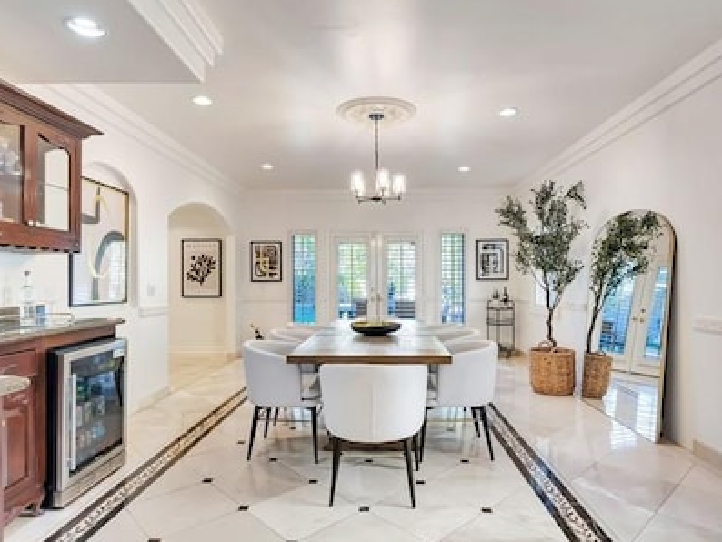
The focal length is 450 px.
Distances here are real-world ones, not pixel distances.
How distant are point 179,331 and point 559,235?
19.9 feet

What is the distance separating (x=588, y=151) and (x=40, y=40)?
191 inches

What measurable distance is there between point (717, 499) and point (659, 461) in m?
0.57

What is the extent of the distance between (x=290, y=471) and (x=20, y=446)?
1515 millimetres

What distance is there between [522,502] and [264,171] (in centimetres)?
544

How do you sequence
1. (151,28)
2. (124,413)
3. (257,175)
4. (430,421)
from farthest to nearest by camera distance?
1. (257,175)
2. (430,421)
3. (124,413)
4. (151,28)

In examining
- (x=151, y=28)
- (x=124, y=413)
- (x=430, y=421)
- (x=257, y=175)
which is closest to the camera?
(x=151, y=28)

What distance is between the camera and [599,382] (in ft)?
14.9

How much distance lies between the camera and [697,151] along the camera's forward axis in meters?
3.24

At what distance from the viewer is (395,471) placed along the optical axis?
3035 mm

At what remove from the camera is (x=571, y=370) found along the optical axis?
15.7 ft

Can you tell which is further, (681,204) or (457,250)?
(457,250)

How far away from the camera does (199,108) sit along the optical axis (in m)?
4.19

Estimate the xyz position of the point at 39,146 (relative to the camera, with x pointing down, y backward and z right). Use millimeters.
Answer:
(-760, -2963, -1985)

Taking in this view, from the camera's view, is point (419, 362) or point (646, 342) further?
point (646, 342)

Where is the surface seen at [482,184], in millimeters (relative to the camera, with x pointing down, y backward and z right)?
(-1406, -7490, 2038)

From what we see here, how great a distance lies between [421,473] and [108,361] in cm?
219

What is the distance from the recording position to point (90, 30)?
8.16 feet

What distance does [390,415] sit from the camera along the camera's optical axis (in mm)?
2594

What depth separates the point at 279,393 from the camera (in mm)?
3137

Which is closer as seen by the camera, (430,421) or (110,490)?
(110,490)

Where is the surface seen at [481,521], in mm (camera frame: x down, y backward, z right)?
(1368, -2377, 658)

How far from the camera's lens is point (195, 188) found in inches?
236
